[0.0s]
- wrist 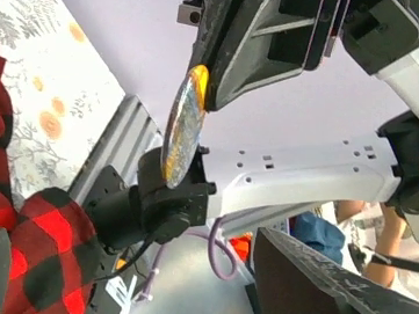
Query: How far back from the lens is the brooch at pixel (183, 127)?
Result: ~170 mm.
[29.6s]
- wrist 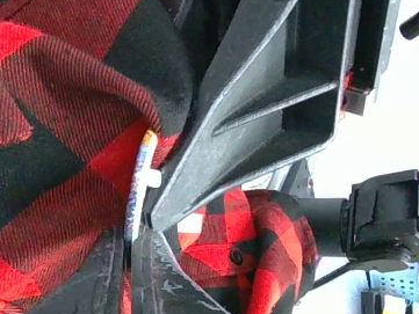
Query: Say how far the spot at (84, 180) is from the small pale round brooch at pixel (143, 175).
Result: ~19 mm.
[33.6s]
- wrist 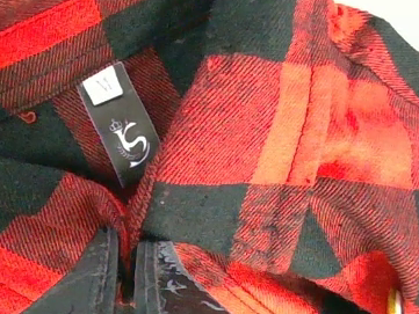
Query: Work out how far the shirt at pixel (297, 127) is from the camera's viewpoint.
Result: ~141 mm.
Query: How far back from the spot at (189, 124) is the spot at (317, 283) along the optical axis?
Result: ~34 mm.
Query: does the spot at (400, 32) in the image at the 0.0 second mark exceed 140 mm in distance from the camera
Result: Yes.
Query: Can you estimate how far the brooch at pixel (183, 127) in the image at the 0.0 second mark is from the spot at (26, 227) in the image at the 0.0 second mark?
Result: ~269 mm.
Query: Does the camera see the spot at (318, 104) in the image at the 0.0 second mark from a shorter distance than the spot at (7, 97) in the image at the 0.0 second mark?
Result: No.
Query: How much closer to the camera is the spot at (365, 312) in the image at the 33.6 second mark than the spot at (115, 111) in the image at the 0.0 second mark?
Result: 595 mm.
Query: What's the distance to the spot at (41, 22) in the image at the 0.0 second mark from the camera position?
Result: ~658 mm.
